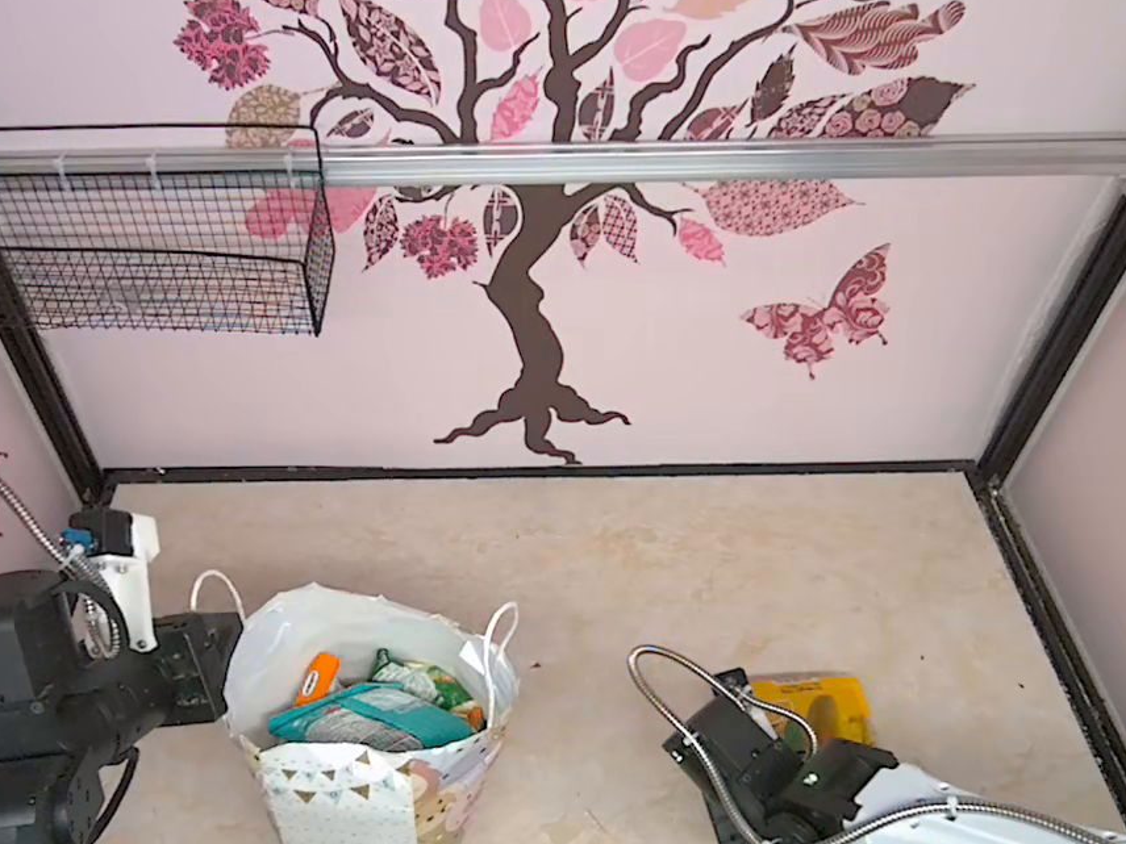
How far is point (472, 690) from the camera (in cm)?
87.6
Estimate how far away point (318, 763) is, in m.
0.70
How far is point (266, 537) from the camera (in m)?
1.17
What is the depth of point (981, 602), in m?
1.11
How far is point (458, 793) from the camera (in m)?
0.75
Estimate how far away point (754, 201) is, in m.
1.02
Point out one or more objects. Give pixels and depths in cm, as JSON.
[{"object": "black wire basket", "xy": [45, 251], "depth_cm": 122.8}]
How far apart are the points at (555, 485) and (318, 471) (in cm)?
31.7
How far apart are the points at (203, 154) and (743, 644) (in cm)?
75.7
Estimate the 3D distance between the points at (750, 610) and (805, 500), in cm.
20.6
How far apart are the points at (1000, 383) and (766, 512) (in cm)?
34.5
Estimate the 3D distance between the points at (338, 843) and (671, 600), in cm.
50.3
